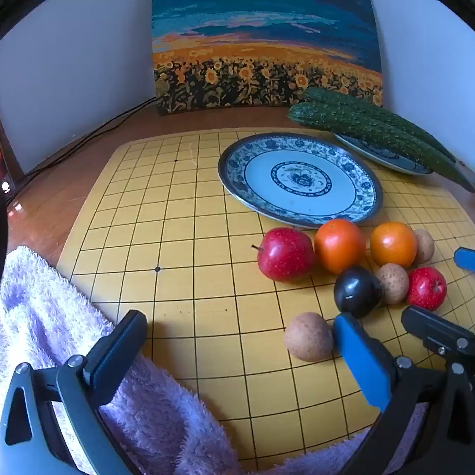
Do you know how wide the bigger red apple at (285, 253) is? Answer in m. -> About 0.030 m.
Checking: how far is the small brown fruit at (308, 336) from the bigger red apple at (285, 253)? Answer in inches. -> That's roughly 1.6 in.
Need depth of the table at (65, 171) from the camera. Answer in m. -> Roughly 0.240 m.
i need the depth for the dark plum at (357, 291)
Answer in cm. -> It's about 9.9 cm away.
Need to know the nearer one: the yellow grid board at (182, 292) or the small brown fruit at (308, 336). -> The small brown fruit is nearer.
